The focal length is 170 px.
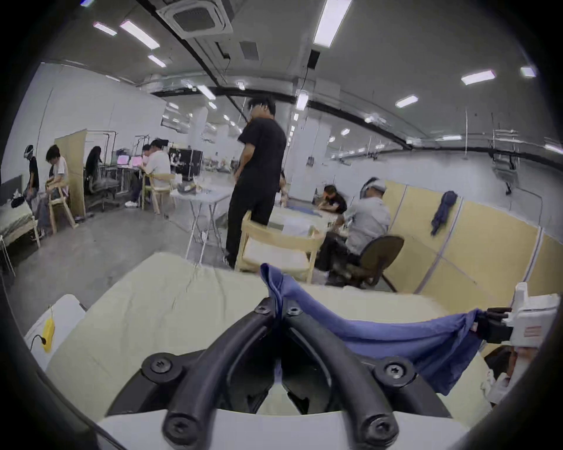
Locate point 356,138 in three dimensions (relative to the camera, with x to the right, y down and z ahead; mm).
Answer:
(3277, -3824, 6196)

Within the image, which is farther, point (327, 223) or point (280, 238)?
point (327, 223)

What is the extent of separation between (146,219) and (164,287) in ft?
7.241

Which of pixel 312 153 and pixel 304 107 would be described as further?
pixel 312 153

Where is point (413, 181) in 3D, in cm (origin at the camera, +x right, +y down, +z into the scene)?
(564.7, -190.7, 553.8)

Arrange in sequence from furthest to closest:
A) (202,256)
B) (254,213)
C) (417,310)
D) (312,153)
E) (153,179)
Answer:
(312,153), (153,179), (202,256), (254,213), (417,310)

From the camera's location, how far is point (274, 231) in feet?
2.917

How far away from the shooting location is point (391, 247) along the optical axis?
1.135 meters

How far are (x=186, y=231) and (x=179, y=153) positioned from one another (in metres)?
4.396

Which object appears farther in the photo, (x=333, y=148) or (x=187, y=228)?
(x=333, y=148)

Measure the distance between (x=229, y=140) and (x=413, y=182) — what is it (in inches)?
321.60

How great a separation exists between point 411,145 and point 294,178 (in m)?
5.347

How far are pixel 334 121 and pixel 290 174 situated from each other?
2778 millimetres

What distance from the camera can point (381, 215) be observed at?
128.0 cm

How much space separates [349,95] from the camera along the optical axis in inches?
199.11

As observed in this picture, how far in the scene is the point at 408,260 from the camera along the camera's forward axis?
160.0cm

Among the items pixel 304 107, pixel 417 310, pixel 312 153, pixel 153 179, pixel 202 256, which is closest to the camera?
pixel 417 310

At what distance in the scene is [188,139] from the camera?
5799 millimetres

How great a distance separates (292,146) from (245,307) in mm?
6319

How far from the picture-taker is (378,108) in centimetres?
513.1

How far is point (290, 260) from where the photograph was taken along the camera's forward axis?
45.92 inches

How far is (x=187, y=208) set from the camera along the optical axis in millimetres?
2949

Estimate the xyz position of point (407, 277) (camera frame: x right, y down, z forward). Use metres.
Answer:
(1.478, 0.601, 1.539)
